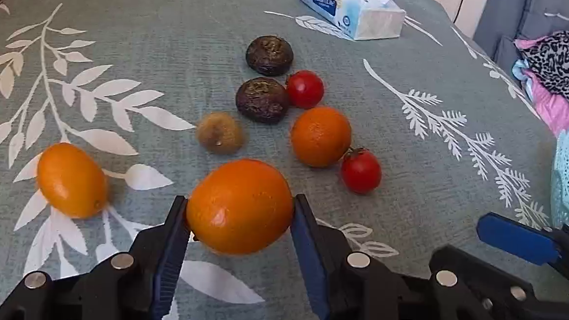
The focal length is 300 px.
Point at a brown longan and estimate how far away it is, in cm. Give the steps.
Location: (219, 132)
Edge pixels: (202, 119), (239, 149)
Size in the image = sqrt((239 - 202)**2 + (149 - 119)**2) = 48 px
Real size ~ 2.9 cm
Depth = focal length * real size / size in the image = 300 * 2.9 / 48 = 18.1 cm
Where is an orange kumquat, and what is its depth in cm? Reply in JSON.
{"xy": [239, 205], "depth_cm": 10.2}
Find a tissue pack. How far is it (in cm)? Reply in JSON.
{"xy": [351, 8], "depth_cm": 30.8}
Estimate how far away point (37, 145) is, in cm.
17.5
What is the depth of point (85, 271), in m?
0.126
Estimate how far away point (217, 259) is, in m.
0.143
